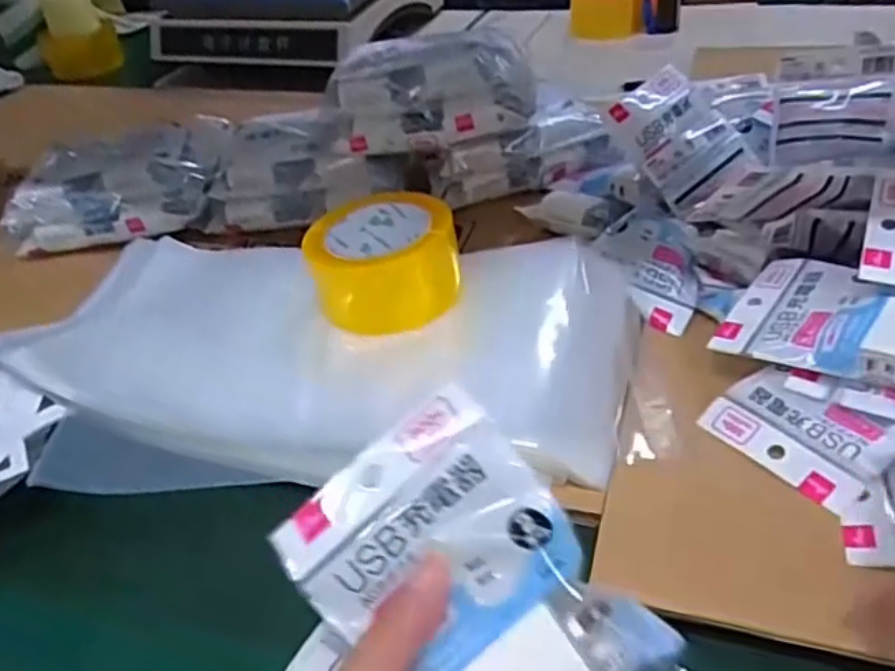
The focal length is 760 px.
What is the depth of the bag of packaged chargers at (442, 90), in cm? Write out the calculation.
Endpoints: (326, 105), (533, 73)
Actual size ≈ 18.2 cm
Size in the image = √((533 − 326)² + (105 − 73)²) = 209 px
Depth = focal length × actual size ÷ size in the image = 760 × 18.2 ÷ 209 = 66.2 cm
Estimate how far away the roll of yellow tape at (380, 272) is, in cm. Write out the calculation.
Endpoints: (301, 251), (459, 251)
Actual size ≈ 11.5 cm
Size in the image = 459 − 301 = 158 px
Depth = focal length × actual size ÷ size in the image = 760 × 11.5 ÷ 158 = 55.3 cm
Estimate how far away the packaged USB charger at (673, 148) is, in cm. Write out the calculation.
Endpoints: (637, 87), (720, 189)
Actual size ≈ 10.9 cm
Size in the image = √((720 − 637)² + (189 − 87)²) = 132 px
Depth = focal length × actual size ÷ size in the image = 760 × 10.9 ÷ 132 = 62.8 cm
